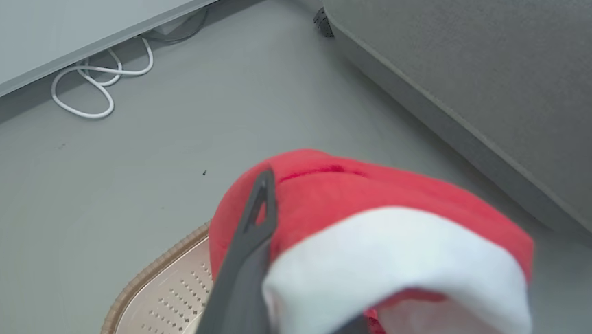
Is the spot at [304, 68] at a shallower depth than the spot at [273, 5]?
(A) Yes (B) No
(A) Yes
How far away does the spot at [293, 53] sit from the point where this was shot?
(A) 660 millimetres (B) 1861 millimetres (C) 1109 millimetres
(A) 660 millimetres
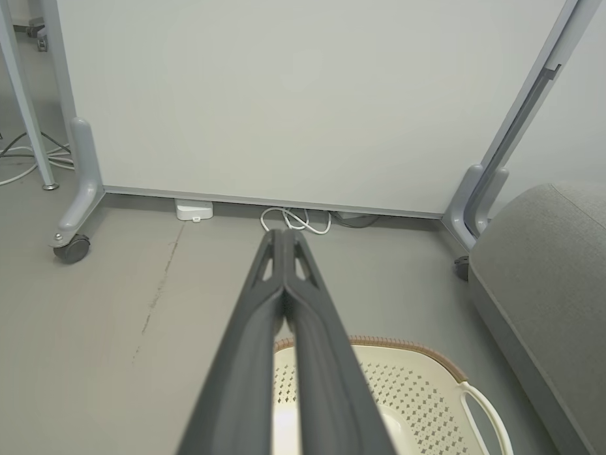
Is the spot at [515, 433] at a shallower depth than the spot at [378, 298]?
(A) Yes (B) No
(A) Yes
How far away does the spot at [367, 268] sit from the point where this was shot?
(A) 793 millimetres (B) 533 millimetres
(A) 793 millimetres
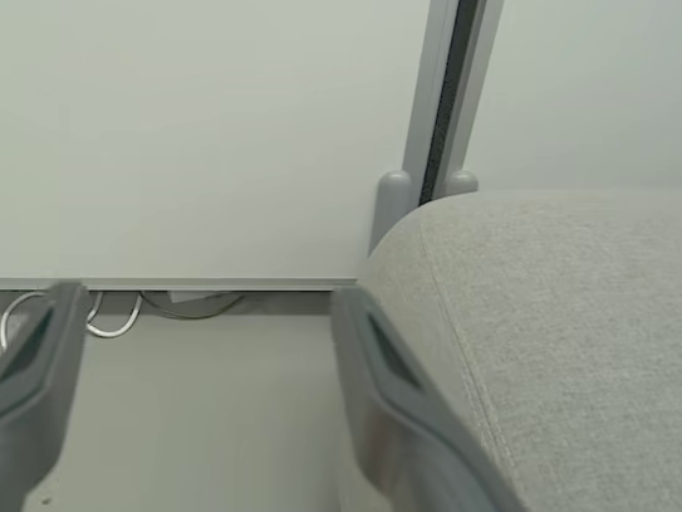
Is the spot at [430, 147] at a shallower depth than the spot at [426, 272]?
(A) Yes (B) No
(B) No
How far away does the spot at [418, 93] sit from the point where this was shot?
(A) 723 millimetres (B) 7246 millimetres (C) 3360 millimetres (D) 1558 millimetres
(A) 723 millimetres
